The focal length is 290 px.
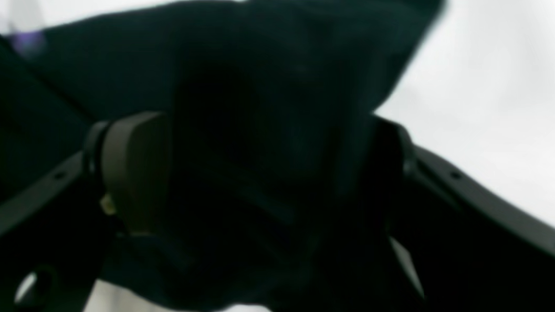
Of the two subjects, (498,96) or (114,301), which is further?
(114,301)

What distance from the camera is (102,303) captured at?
0.190 metres

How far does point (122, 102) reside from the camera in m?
0.124

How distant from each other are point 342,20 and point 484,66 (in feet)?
0.196

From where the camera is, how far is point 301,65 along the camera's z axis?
0.100 metres

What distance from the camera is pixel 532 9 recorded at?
10.7cm

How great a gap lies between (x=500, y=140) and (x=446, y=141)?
1.8 centimetres

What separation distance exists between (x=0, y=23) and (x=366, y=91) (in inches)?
10.10

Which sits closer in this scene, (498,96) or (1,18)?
(498,96)

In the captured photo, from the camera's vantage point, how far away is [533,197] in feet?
0.379

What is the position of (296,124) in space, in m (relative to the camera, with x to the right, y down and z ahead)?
(0.007, -0.011, 0.103)

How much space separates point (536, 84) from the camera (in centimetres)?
11.0

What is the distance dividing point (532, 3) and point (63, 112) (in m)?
0.198

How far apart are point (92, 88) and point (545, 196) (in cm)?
19.2

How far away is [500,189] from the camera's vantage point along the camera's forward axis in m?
0.118

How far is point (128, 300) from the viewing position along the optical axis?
182 millimetres

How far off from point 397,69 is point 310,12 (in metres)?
0.036

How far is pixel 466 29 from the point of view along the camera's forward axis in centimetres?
11.3

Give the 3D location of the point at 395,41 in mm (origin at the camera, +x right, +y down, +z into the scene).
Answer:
(39, -38, 98)

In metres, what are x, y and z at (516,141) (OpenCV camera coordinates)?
(0.090, -0.006, 0.114)
